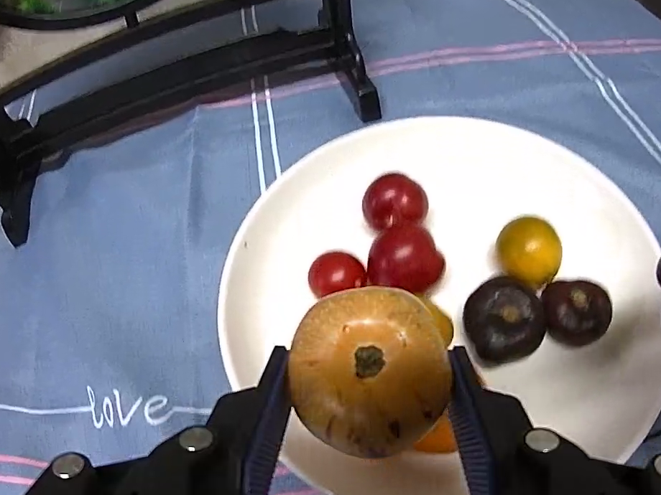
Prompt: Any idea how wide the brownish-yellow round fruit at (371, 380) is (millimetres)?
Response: Around 41 mm across.

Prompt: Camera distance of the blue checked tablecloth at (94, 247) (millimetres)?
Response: 291 mm, roughly.

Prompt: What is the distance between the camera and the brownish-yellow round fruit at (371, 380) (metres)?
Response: About 0.101 m from the camera.

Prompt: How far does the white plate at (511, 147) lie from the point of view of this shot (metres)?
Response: Around 0.290 m.

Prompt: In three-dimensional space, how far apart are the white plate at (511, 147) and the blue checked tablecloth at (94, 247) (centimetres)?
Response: 31.6 cm

